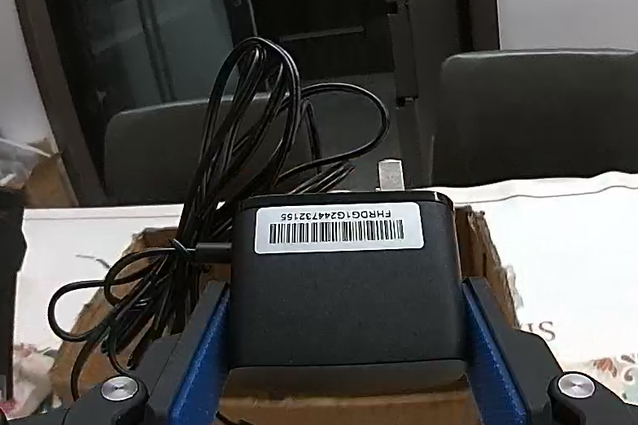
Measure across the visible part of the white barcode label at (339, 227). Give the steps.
Physical span ≈ 3.7 cm
Opposite edges: (254, 230), (422, 225)
Span in the image = sqrt((422 - 254)^2 + (230 - 225)^2) = 168 px
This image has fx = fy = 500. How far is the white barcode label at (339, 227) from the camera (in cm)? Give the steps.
Depth = focal length * physical span / span in the image = 500 * 3.7 / 168 = 11.0 cm
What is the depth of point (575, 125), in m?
0.721
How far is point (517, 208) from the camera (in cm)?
55.8
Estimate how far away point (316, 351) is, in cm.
9.3
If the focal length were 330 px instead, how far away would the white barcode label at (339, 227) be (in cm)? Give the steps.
Depth = focal length * physical span / span in the image = 330 * 3.7 / 168 = 7.3 cm
